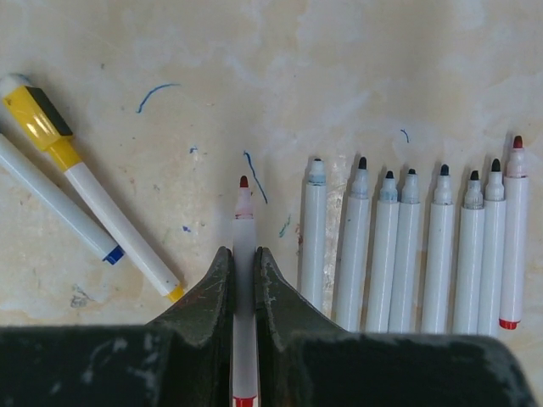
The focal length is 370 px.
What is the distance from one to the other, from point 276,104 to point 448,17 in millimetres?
77

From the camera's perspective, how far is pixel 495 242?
6.37 inches

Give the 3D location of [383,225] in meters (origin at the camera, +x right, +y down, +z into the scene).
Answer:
(0.048, 0.010, 0.159)

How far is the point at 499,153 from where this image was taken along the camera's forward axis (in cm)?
16.2

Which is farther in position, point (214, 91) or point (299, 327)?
point (214, 91)

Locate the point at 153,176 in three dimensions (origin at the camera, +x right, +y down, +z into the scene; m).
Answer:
(-0.051, -0.012, 0.157)

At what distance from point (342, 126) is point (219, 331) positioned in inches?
4.37

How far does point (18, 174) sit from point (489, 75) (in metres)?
0.200

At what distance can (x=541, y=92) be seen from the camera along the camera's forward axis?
6.17 inches

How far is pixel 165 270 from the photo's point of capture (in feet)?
0.534

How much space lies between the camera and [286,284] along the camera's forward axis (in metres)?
0.103

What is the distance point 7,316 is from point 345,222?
0.542ft

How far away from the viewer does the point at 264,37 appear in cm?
14.8

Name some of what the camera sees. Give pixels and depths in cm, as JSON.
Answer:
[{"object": "yellow cap", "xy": [38, 114], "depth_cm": 13.8}, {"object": "white pen barrel", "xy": [243, 212], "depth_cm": 14.4}]

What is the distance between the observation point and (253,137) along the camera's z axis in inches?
6.13

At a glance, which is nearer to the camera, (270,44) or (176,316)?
(176,316)

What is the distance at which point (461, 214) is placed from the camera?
162mm

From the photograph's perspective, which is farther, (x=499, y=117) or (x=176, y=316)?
(x=499, y=117)
